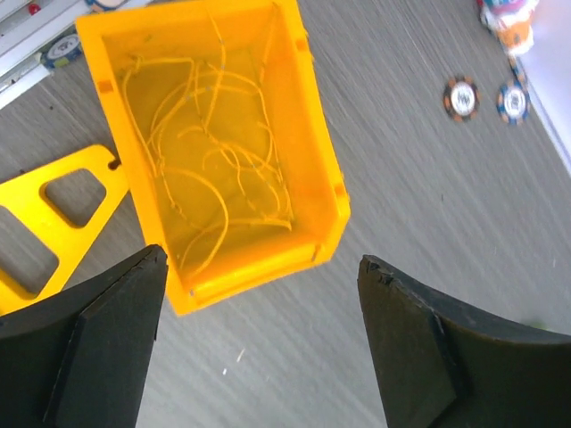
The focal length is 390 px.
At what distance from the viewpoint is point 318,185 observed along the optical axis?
0.844 ft

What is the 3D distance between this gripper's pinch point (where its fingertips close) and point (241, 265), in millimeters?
113

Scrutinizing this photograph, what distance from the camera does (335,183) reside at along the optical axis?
0.240 m

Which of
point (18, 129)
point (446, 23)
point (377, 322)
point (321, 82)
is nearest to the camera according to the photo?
point (377, 322)

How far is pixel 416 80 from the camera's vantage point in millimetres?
344

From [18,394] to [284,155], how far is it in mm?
247

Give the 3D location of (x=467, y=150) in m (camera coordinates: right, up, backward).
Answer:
(0.171, 0.060, -0.369)

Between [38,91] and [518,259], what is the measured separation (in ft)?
1.473

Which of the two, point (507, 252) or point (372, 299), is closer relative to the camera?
point (372, 299)

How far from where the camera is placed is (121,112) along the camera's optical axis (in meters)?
0.193

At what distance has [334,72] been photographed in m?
0.317

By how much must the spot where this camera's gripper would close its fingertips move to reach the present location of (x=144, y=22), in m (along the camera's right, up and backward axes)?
(-0.063, 0.117, -0.045)

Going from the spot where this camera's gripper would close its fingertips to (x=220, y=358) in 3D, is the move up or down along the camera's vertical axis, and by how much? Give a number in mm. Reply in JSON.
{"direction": "down", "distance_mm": 96}

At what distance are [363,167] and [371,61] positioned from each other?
0.089 m

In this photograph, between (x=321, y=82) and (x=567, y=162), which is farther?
(x=567, y=162)

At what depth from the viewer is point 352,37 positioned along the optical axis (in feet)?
1.051

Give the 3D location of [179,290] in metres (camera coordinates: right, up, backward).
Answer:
(-0.065, -0.047, -0.233)

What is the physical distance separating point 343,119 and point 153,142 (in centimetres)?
15.5

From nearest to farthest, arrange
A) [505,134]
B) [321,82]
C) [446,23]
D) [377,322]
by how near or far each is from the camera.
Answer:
[377,322] < [321,82] < [446,23] < [505,134]

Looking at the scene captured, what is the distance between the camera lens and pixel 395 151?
1.123ft

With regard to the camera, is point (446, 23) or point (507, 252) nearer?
point (446, 23)

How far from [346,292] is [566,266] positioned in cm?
26.6

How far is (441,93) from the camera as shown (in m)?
0.354

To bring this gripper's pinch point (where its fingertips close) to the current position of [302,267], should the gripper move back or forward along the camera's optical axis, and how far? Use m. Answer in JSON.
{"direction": "forward", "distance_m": 0.132}

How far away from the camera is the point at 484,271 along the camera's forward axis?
388 mm

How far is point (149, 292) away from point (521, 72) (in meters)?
0.412

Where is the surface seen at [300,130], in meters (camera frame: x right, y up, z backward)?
(0.009, 0.054, -0.253)
